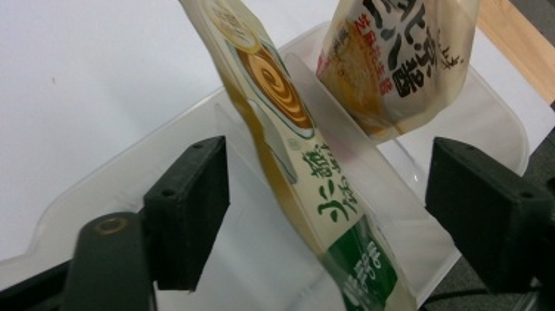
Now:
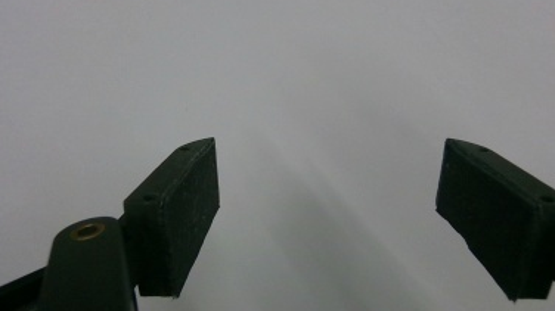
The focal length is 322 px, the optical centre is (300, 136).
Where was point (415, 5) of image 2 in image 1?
out of view
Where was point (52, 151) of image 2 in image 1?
out of view
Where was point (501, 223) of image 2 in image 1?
on the gripper
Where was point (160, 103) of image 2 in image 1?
out of view
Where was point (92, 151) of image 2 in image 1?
out of view
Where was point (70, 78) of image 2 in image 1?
out of view
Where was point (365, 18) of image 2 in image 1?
out of view
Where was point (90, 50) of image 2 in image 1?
out of view
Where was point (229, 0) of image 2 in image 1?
out of view
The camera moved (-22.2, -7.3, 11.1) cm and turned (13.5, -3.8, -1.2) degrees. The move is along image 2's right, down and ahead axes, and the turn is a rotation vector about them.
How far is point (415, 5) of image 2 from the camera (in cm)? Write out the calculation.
Match in image 1: out of view, so can't triangulate
Depth by eye ~ 22.9 cm
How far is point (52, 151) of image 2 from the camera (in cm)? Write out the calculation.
Match in image 1: out of view, so can't triangulate
Depth by eye ~ 13.7 cm
